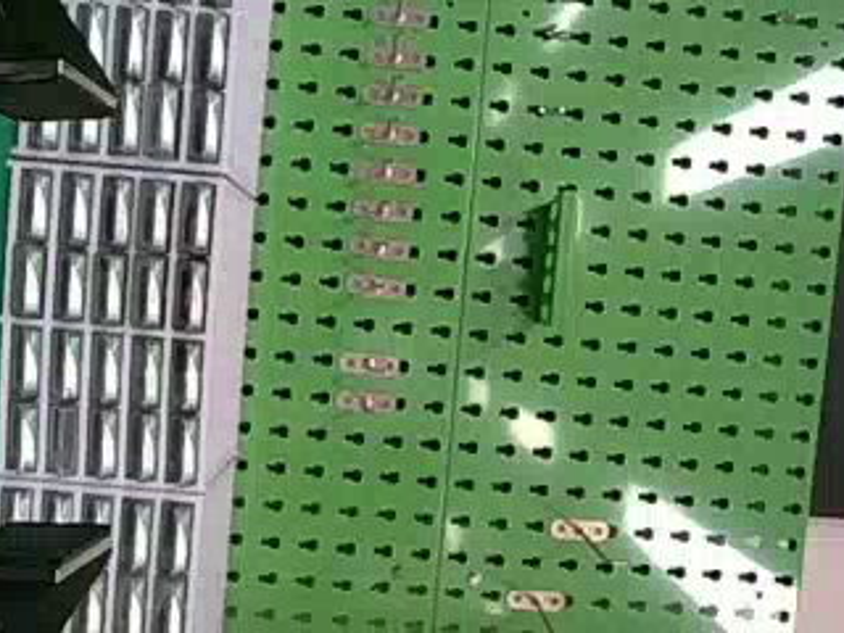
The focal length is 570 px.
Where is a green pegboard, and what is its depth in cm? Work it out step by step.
Pixel: (605, 336)
Edge pixels: (255, 293), (826, 335)
Size in pixels = √((826 − 255)² + (335 − 293)²) = 573 px
Actual size ≈ 76.2 cm
Depth = focal length × actual size / size in pixels = 570 × 76.2 / 573 = 75.8 cm
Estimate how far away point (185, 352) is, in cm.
58.8
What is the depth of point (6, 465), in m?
0.588
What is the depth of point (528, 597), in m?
0.758
